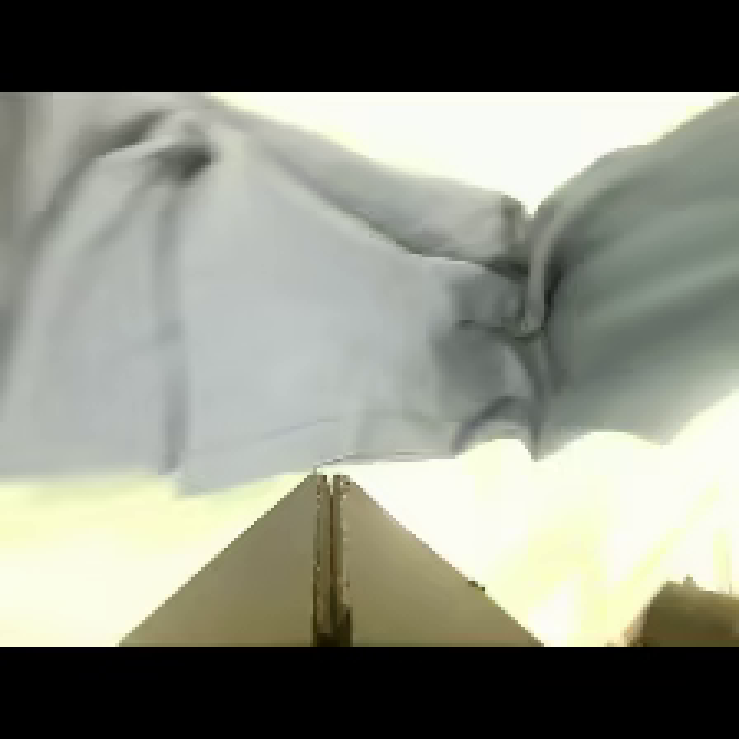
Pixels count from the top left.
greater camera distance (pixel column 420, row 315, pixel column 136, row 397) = pixel column 420, row 315
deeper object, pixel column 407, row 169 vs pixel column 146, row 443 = pixel column 407, row 169
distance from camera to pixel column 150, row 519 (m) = 0.347
